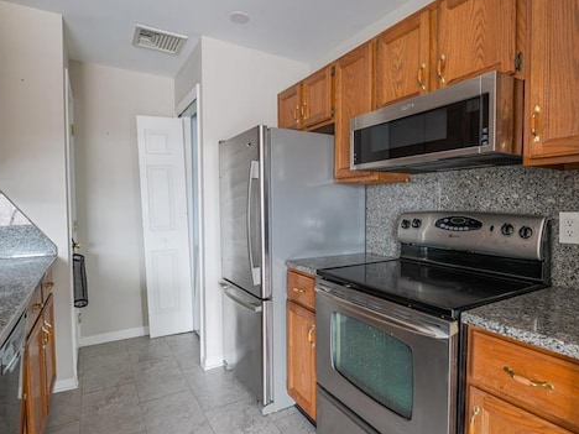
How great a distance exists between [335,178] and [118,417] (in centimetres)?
194

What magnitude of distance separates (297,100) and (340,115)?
54cm

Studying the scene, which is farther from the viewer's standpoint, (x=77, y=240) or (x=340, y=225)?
(x=77, y=240)

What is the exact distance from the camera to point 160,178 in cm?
344

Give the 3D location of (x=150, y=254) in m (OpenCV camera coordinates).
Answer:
(-1.27, 0.35, 3.42)

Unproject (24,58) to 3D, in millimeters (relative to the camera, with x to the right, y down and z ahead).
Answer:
(-1646, -987, 2396)

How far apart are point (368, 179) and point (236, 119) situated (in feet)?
4.31

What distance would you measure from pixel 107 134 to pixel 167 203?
0.81 m

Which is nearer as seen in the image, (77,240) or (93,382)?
(93,382)

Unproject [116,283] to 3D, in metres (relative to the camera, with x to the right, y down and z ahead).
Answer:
(-1.59, 0.63, 3.46)

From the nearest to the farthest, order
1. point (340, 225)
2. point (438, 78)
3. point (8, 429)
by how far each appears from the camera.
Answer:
1. point (8, 429)
2. point (438, 78)
3. point (340, 225)

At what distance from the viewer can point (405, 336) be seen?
1.24 m

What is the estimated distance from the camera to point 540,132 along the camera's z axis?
1.18m

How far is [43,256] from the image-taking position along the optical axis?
2.39 m

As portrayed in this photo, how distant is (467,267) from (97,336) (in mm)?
3225

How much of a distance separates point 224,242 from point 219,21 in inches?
59.9

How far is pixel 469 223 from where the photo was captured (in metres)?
1.67

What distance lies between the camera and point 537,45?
1175 millimetres

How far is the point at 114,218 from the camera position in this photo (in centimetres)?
345

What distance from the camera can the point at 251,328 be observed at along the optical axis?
225 centimetres

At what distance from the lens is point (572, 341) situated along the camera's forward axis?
832 millimetres

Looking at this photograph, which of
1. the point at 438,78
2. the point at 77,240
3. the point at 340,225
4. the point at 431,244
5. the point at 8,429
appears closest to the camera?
the point at 8,429
